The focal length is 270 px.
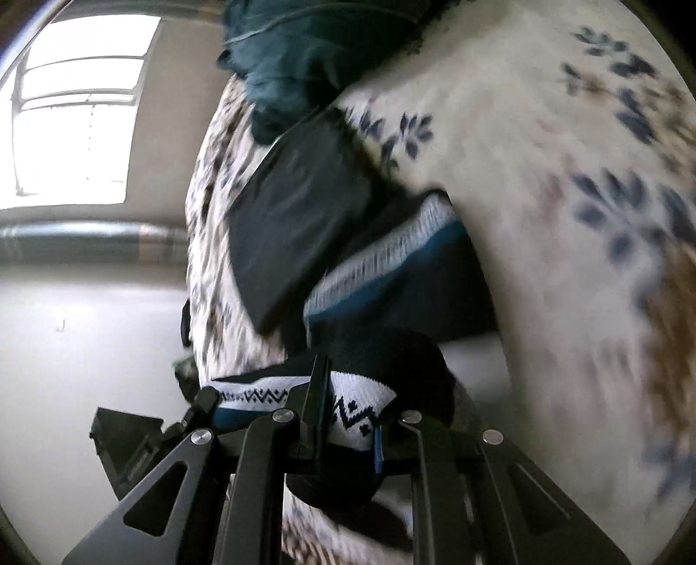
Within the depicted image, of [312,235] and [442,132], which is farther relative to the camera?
[312,235]

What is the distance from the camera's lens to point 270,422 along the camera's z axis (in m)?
0.071

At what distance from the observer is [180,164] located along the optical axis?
4.357 ft

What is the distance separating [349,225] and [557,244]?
21.1 cm

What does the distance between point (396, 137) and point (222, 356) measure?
28.23 inches

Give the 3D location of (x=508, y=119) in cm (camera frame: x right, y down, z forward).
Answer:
(14.4, -15.7, 16.3)

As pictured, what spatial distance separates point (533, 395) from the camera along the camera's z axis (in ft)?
0.524

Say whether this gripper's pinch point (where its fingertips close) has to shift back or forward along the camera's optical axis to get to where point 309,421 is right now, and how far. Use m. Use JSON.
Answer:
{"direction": "back", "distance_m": 0.056}

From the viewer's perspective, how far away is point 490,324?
0.602ft

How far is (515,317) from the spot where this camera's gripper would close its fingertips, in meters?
0.140

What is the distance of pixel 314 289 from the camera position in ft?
1.130

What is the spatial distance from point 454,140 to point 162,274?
7.858ft

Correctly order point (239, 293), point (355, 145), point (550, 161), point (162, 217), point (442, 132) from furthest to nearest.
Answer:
1. point (162, 217)
2. point (239, 293)
3. point (355, 145)
4. point (442, 132)
5. point (550, 161)

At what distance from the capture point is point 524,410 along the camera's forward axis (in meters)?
0.164

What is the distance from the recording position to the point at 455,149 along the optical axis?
210 millimetres

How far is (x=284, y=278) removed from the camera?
375mm

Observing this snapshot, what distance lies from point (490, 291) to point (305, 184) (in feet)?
0.923

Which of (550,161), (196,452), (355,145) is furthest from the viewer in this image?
(355,145)

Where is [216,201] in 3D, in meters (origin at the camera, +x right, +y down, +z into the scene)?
(-0.425, -0.315, 0.774)

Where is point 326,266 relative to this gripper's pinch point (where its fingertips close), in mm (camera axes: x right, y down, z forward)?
(-23, -73, 192)

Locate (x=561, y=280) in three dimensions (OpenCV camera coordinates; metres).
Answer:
(0.155, -0.012, 0.144)

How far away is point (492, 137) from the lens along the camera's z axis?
17.9 centimetres

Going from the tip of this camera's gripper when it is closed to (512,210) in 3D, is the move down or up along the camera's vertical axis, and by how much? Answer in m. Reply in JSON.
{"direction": "up", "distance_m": 0.105}

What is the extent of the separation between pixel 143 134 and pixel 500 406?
183.6cm

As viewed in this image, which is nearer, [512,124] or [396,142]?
[512,124]

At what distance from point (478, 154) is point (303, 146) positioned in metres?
0.275
